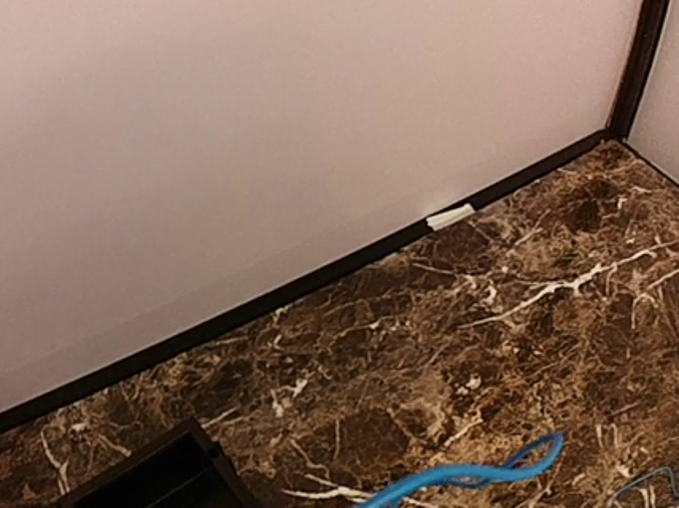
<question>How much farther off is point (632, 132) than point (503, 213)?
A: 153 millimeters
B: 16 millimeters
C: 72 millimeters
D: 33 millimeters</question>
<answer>A</answer>
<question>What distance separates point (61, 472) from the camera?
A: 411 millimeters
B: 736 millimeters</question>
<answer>A</answer>
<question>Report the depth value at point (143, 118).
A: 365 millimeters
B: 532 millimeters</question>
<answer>A</answer>
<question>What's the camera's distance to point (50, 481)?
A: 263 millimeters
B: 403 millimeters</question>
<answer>B</answer>
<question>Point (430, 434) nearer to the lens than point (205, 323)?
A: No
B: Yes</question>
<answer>B</answer>
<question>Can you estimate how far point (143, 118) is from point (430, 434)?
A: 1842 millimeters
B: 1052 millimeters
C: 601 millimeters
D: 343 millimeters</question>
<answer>D</answer>
